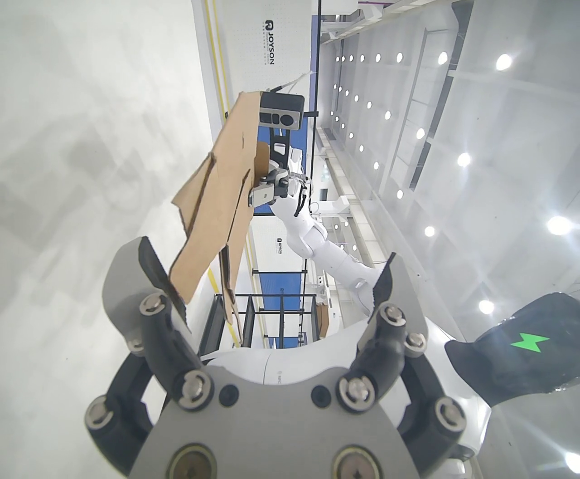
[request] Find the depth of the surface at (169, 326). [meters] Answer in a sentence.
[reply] The surface at (169, 326) lies at roughly 0.073 metres from the camera.
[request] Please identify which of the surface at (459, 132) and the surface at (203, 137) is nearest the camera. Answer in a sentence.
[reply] Of the surface at (459, 132) and the surface at (203, 137), the lower depth value goes to the surface at (203, 137).
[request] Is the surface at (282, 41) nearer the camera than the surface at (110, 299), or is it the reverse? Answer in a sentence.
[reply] Measured from the camera, the closer of the surface at (282, 41) and the surface at (110, 299) is the surface at (110, 299).
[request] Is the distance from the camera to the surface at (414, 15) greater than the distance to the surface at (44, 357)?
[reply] yes
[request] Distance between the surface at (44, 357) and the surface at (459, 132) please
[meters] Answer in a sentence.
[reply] The distance separating the surface at (44, 357) and the surface at (459, 132) is roughly 5.241 metres.
